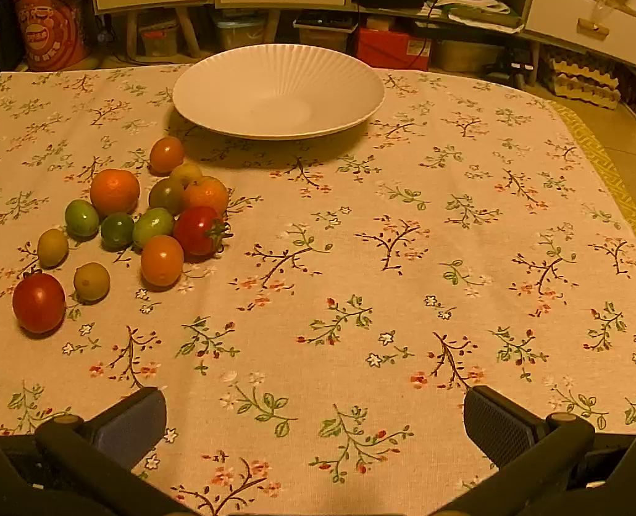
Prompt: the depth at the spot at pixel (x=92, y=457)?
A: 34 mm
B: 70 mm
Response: B

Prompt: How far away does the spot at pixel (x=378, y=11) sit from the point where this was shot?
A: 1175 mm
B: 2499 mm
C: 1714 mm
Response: A

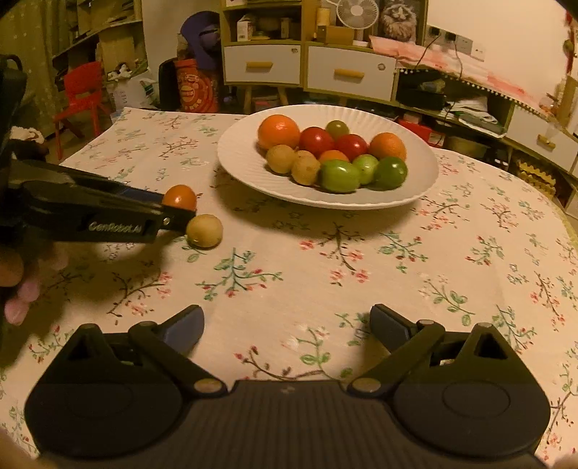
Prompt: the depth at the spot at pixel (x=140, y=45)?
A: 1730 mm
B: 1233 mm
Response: B

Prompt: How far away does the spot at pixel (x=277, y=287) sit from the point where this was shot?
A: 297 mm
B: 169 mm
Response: B

